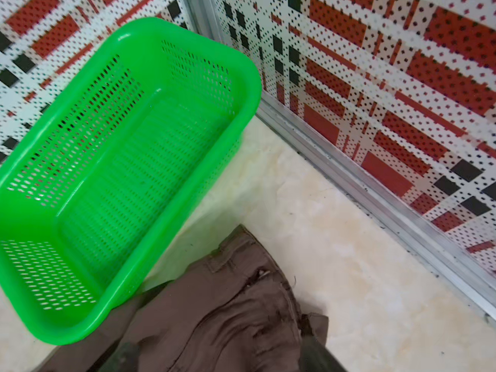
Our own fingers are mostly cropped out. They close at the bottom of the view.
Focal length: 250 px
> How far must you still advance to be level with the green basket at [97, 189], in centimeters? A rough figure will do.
About 34 centimeters.
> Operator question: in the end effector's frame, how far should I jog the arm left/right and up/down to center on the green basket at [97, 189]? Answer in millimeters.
You'd move 203 millimeters left and 62 millimeters down.
